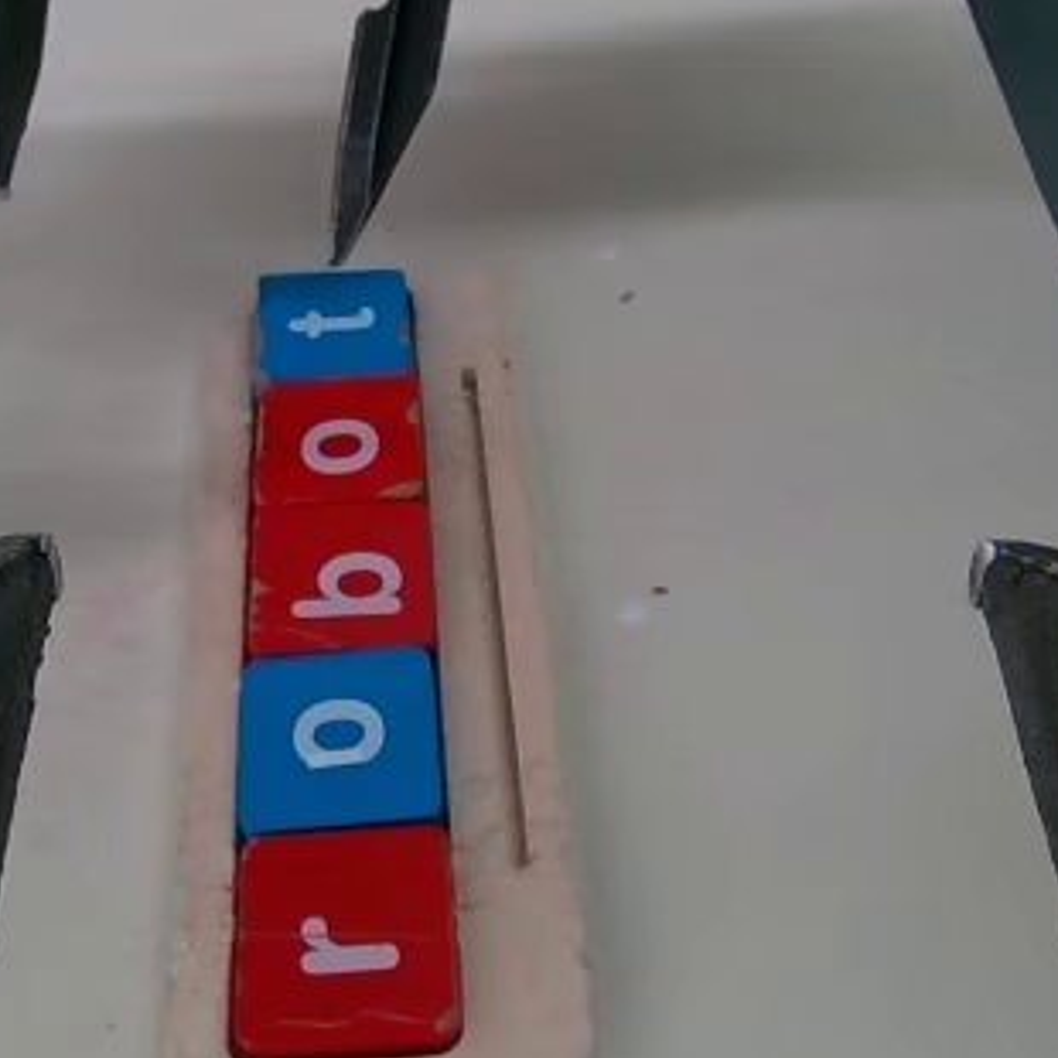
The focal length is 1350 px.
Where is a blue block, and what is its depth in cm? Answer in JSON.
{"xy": [339, 732], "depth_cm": 20.8}
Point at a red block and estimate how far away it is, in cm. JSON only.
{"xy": [346, 970], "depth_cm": 18.4}
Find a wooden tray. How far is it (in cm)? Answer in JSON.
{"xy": [520, 1056], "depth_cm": 17.9}
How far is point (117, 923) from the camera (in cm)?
19.8
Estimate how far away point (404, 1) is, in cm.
25.1
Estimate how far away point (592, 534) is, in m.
0.242
